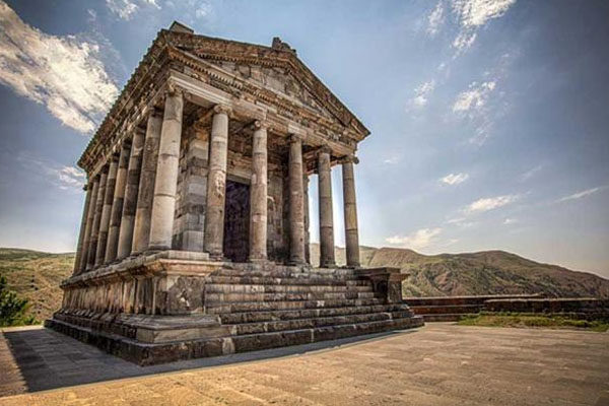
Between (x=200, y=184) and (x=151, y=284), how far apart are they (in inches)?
270

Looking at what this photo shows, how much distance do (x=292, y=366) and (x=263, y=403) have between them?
167 cm

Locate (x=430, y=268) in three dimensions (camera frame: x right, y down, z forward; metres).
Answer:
(17.86, 9.25, 43.69)

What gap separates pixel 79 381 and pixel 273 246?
11.6 meters

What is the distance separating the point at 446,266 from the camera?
43188 millimetres

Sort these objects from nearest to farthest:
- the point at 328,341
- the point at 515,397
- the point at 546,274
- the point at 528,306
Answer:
the point at 515,397 < the point at 328,341 < the point at 528,306 < the point at 546,274

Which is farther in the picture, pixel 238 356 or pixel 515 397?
pixel 238 356

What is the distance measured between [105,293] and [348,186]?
1035 centimetres

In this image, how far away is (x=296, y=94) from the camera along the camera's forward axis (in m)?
13.8

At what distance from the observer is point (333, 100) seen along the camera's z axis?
14898mm

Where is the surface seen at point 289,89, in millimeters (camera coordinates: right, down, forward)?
(-643, -4947, 13508)

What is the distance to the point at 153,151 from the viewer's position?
1016 cm

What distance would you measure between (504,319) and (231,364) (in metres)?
9.82

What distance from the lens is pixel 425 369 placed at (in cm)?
415

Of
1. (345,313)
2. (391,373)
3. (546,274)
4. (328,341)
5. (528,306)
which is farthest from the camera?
(546,274)

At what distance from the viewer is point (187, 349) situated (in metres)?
5.43

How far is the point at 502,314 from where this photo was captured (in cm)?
1125

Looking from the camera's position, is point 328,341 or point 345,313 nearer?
point 328,341

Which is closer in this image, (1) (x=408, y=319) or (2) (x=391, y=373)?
(2) (x=391, y=373)

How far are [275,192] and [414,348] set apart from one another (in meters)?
11.7

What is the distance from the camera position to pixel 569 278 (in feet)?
127

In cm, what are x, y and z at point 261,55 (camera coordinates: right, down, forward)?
(-170, -581, 1215)

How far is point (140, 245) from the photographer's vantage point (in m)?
9.53
